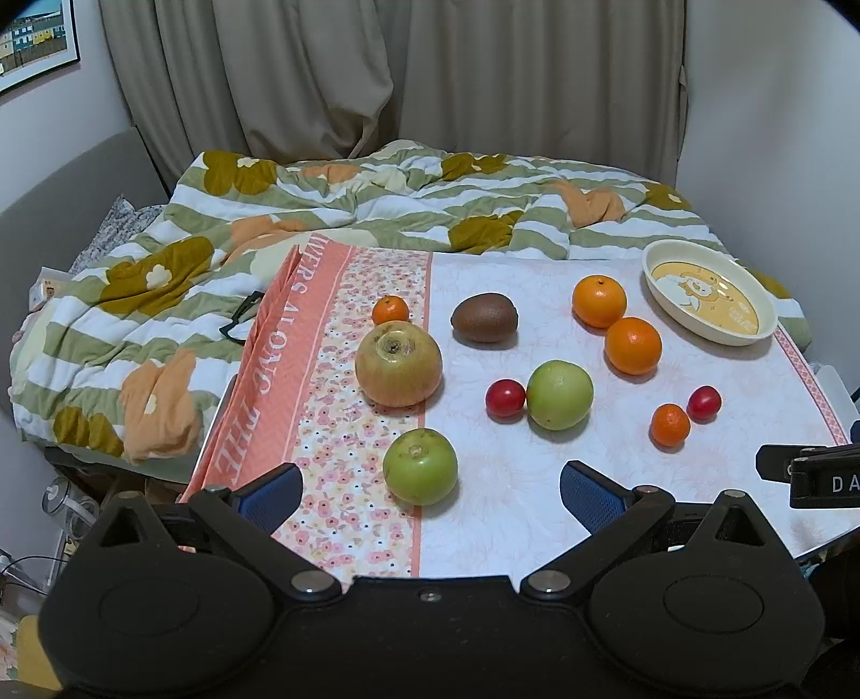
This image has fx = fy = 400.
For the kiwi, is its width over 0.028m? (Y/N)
Y.
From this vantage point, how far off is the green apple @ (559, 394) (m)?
Around 0.292m.
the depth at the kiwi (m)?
Around 0.369m.
